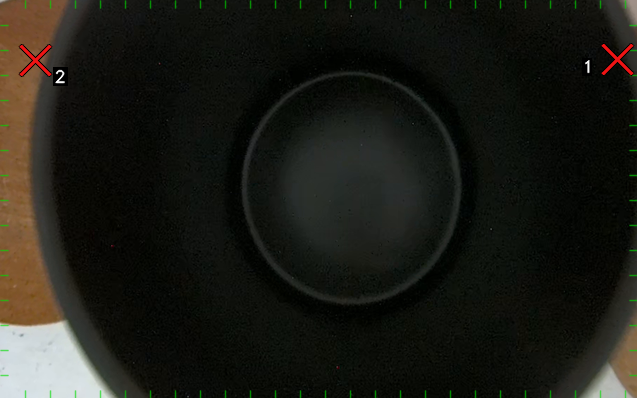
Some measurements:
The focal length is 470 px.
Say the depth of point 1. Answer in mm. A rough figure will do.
The distance between the lens and point 1 is 60mm.
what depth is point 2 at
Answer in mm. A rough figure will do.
The range from the camera to point 2 is 167mm.
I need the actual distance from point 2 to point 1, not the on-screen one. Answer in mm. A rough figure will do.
The actual distance between point 2 and point 1 is close to 178mm.
